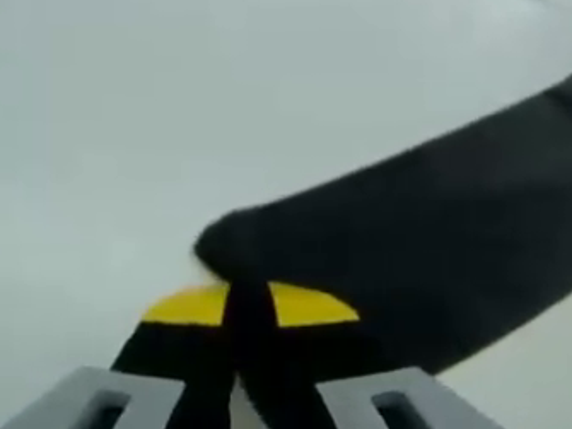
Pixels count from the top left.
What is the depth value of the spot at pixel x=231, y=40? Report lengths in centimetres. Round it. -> 21
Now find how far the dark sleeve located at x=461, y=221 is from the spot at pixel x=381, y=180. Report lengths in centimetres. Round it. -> 4
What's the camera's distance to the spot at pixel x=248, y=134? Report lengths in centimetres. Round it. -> 17
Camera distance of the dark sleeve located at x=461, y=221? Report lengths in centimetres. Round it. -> 15
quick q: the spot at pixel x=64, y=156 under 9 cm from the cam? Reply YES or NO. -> NO
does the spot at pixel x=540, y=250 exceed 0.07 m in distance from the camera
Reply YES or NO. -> YES
